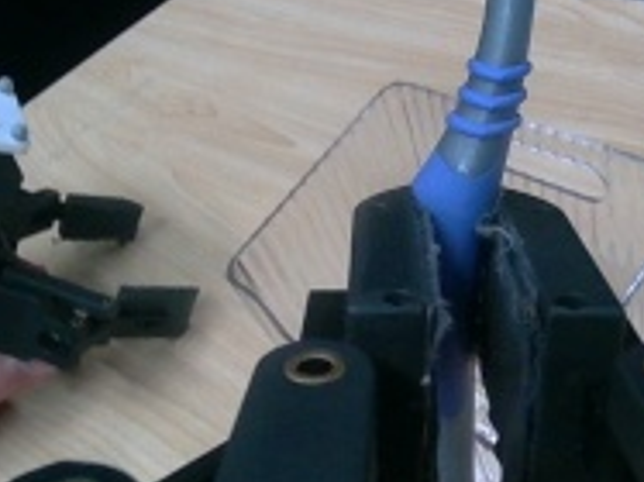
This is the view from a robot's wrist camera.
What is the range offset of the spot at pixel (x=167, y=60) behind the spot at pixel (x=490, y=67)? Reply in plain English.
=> The difference in camera distance, the spot at pixel (x=167, y=60) minus the spot at pixel (x=490, y=67), is 18.2 inches.
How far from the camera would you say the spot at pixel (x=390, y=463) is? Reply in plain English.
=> In this image, the depth of the spot at pixel (x=390, y=463) is roughly 3.2 inches.
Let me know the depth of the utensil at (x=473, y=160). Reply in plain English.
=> The utensil at (x=473, y=160) appears at a camera distance of 3.7 inches.
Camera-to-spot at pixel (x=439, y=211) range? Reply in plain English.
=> The camera sees the spot at pixel (x=439, y=211) at a depth of 3.8 inches.
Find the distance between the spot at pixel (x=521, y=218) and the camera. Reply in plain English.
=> Measured from the camera, the spot at pixel (x=521, y=218) is 3.7 inches away.
